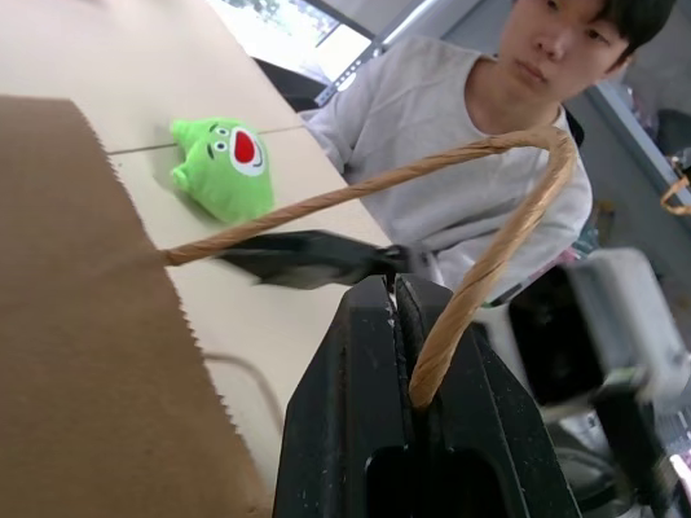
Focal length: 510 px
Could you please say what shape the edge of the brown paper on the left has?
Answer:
Jagged, like small saw teeth
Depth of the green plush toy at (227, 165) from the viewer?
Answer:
about 39.8cm
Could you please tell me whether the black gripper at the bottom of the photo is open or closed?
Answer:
Closed, or nearly so
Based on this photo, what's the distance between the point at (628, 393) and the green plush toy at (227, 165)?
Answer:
about 32.3cm
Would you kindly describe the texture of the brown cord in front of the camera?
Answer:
Twisted, like rope
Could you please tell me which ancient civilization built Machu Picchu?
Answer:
Machu Picchu was built by the Inca.
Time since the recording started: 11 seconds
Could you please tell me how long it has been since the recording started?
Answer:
It has been 11 seconds since the recording started.
